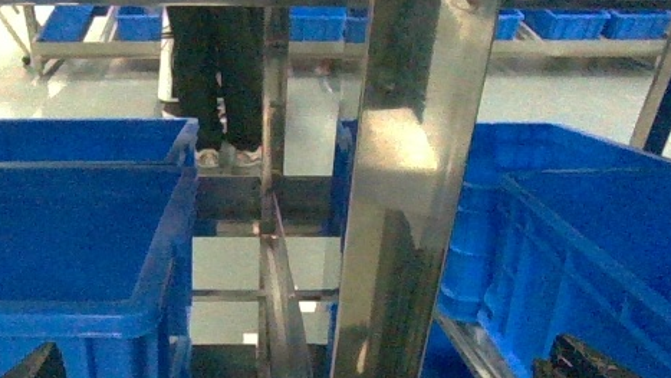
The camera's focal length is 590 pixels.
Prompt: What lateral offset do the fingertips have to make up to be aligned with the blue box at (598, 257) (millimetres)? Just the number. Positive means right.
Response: +231

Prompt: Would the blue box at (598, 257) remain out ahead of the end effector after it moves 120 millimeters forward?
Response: Yes.

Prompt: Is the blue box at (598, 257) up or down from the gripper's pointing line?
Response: down

